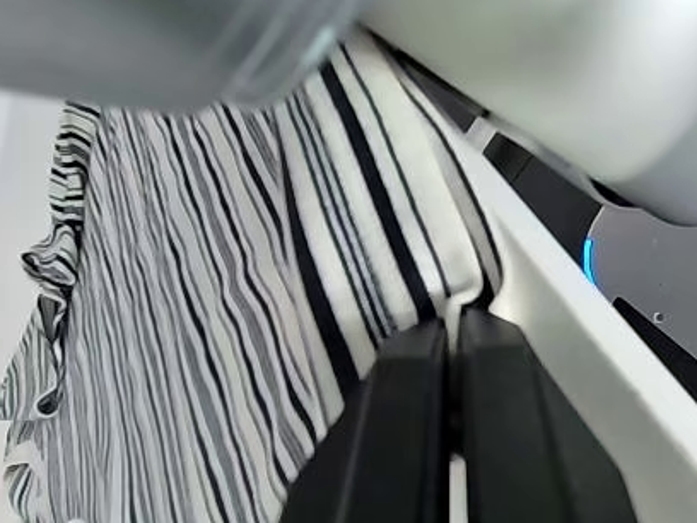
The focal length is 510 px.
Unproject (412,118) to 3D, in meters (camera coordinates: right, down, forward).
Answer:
(0.012, -0.027, 0.101)

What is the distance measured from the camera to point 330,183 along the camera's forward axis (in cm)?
11.0

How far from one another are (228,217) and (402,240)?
0.066 meters

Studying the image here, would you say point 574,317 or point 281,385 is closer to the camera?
point 574,317

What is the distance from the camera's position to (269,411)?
0.400 ft

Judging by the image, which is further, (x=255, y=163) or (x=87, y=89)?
(x=255, y=163)

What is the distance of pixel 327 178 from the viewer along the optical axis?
110 millimetres

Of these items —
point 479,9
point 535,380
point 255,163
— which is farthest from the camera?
point 255,163

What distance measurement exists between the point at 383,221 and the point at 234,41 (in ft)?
0.124

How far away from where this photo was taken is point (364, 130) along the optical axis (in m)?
0.106

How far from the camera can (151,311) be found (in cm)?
19.9

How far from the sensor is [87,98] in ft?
0.270

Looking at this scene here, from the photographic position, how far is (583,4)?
0.299 ft

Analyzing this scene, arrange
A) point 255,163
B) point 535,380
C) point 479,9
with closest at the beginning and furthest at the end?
point 535,380 < point 479,9 < point 255,163

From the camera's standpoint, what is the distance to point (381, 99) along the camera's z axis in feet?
0.344

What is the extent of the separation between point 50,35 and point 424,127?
0.058 m

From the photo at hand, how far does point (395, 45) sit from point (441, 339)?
59mm

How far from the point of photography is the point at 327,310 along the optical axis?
10.6cm

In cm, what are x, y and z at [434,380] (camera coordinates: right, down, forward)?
(1.2, 1.7, 7.0)

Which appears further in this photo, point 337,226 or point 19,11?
point 337,226

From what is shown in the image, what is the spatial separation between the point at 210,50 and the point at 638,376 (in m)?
0.080

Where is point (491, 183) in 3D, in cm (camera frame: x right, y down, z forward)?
(2.7, -1.4, 9.5)

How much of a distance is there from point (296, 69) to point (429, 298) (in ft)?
0.141
